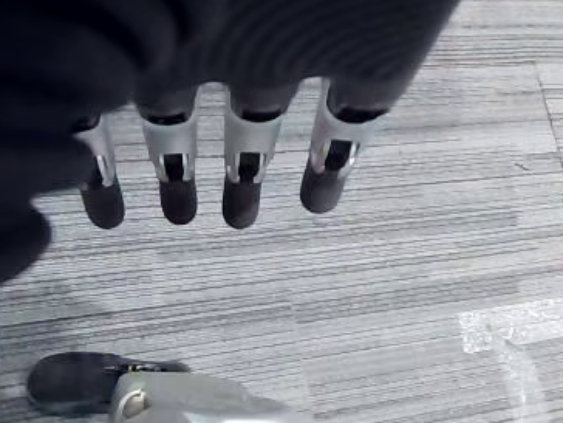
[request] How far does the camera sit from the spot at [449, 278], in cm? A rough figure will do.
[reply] 74 cm.
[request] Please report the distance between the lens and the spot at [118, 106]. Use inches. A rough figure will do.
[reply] 3 in.
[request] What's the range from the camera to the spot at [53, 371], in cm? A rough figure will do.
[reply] 49 cm.
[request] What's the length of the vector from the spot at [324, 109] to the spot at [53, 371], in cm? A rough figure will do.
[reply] 48 cm.
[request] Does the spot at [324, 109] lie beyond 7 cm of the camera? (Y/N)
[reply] Y.
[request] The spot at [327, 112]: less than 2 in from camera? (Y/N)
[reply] N.
